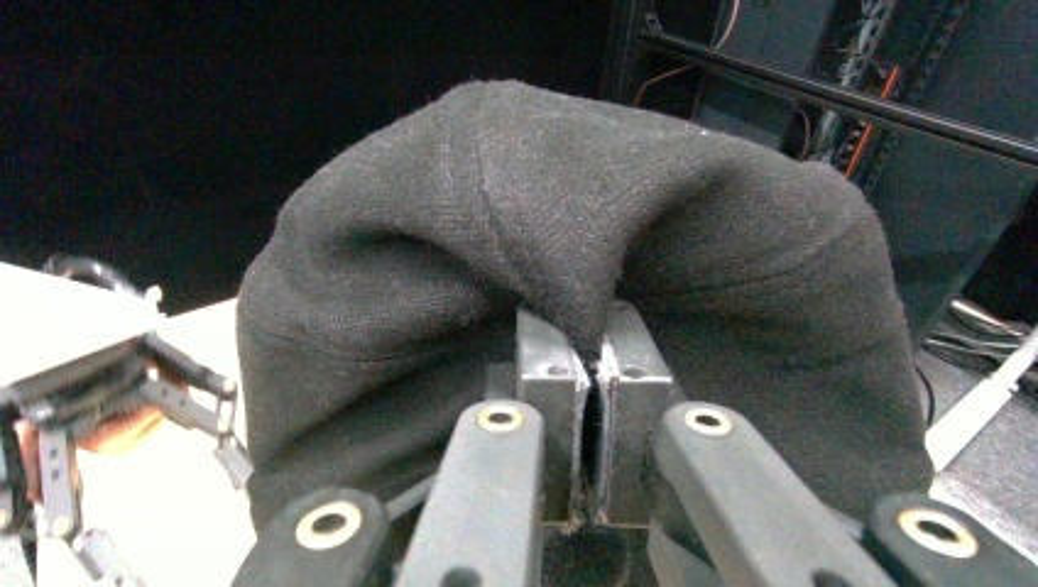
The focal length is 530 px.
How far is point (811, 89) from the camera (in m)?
1.109
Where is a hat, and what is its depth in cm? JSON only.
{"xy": [549, 206], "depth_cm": 8.6}
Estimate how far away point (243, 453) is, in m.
0.290
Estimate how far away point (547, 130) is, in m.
0.094
